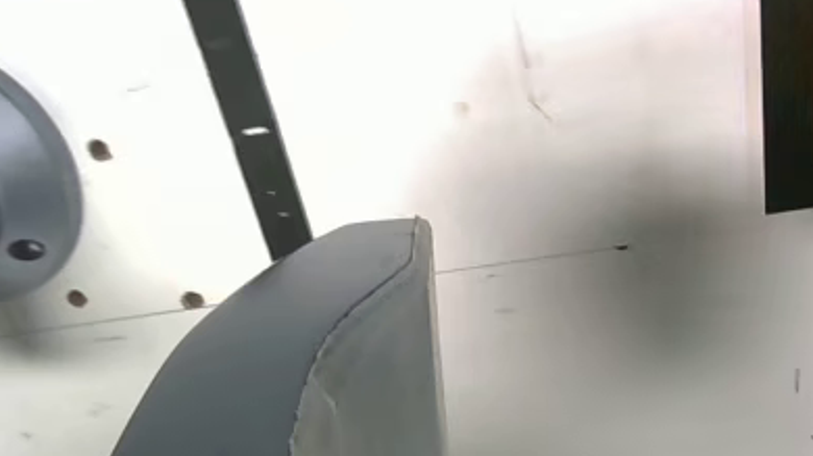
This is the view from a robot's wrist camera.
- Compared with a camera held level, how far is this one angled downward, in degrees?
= 65
